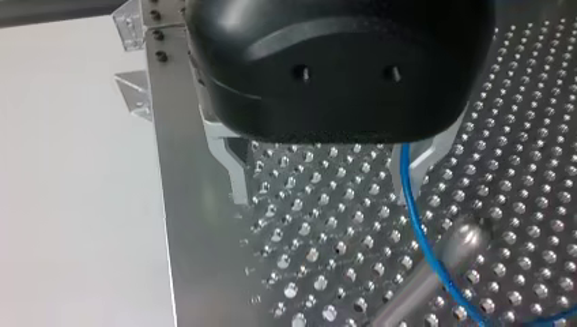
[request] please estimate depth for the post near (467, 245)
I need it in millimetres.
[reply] Estimated at 124 millimetres.
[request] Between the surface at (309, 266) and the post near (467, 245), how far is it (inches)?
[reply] Close to 6.4 inches.
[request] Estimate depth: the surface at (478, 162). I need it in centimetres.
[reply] 32.8 centimetres or so.
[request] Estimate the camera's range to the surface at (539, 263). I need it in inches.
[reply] 11.2 inches or so.
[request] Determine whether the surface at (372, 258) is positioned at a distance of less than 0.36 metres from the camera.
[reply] Yes.
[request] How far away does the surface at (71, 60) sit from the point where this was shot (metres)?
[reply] Maybe 0.399 metres.
